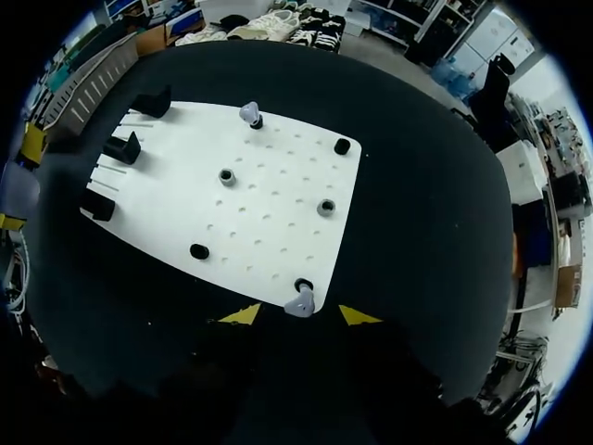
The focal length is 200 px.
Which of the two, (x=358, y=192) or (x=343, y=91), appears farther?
(x=343, y=91)

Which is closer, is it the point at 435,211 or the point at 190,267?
the point at 190,267

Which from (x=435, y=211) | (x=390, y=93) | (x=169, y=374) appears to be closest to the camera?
(x=169, y=374)

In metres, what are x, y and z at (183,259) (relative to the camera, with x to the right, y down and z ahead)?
(-0.091, 0.021, 0.133)

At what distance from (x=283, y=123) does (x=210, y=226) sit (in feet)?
0.370

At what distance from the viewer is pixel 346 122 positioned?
0.593 ft

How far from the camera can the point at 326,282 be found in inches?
5.70

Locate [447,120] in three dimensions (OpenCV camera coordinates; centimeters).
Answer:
(24.9, -18.9, 21.8)

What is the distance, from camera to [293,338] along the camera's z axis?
0.141 m

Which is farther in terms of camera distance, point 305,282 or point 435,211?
point 435,211

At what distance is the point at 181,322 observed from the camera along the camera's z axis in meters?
0.130

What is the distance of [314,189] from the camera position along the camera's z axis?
154 mm

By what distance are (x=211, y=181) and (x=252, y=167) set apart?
1.41 inches

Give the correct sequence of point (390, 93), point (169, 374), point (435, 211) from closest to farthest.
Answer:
point (169, 374), point (435, 211), point (390, 93)

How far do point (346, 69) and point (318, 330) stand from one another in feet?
1.062

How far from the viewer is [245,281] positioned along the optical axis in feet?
0.449

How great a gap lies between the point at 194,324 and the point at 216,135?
16.7 centimetres

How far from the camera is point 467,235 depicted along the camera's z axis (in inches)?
7.20

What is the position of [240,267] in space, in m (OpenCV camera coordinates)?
(-0.044, 0.026, 0.138)

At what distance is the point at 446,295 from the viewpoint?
0.543 feet

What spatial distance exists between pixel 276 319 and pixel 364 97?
0.859ft

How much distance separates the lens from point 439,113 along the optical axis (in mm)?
218

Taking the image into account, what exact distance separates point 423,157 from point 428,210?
70 millimetres
